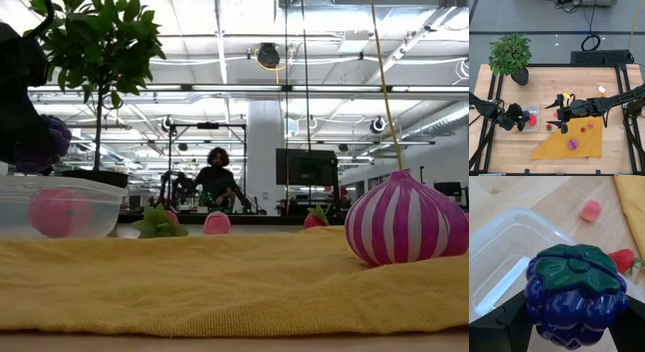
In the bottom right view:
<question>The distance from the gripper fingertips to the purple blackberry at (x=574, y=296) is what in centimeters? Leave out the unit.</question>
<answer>4.3</answer>
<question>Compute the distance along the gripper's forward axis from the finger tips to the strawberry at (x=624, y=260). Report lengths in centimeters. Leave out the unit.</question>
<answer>10.6</answer>
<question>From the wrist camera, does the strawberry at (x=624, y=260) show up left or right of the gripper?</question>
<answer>right</answer>
